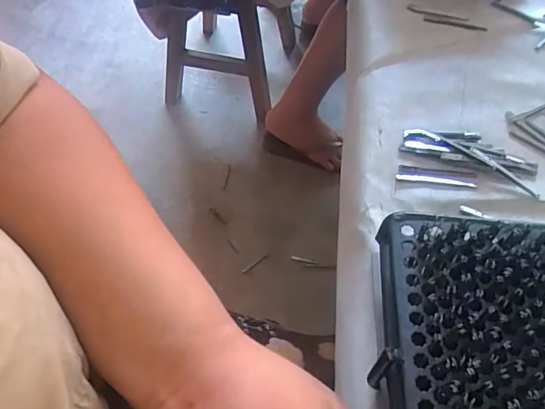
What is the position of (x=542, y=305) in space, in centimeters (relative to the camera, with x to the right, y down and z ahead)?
(14.9, 5.6, 25.8)

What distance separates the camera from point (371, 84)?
461 millimetres

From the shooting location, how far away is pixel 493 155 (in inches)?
16.26

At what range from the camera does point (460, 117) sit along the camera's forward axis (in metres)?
0.44

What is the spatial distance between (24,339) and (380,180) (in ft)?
0.99

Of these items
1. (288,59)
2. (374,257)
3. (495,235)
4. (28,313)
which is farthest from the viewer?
(288,59)

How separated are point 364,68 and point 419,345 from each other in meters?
0.31

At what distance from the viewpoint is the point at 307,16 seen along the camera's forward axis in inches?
49.32

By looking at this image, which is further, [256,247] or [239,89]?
[239,89]

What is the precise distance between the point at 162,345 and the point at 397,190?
0.26 meters

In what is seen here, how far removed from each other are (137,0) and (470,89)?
647 millimetres

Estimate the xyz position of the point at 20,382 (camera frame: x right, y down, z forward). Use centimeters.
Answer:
(-9.5, 6.7, 17.6)

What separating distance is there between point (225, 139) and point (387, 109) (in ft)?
2.25

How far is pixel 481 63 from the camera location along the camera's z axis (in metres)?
0.48

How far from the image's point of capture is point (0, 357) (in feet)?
0.56

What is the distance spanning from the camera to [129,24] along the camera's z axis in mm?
1180

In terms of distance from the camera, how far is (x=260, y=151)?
106.8cm

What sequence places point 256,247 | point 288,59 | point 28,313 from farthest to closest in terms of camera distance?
1. point 288,59
2. point 256,247
3. point 28,313

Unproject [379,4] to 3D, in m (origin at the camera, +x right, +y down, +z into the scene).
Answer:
(0.119, -0.222, 0.522)

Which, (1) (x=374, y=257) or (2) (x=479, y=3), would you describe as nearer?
(1) (x=374, y=257)

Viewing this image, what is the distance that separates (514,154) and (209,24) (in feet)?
3.21

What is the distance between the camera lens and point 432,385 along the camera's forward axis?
0.25 metres

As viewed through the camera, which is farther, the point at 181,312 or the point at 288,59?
the point at 288,59
